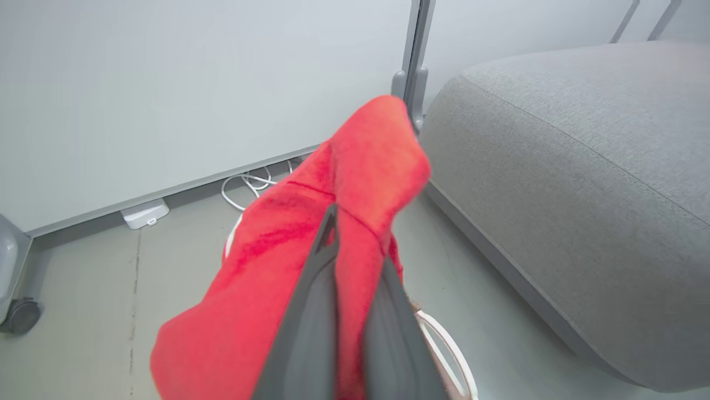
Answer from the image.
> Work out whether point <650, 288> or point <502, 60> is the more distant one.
point <502, 60>
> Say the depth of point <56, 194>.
520 millimetres
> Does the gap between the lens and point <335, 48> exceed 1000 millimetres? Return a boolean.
false
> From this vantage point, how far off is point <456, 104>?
503 millimetres
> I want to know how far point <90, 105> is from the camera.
464 millimetres
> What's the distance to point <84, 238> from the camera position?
618 millimetres
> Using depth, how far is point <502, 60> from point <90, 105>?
776 millimetres
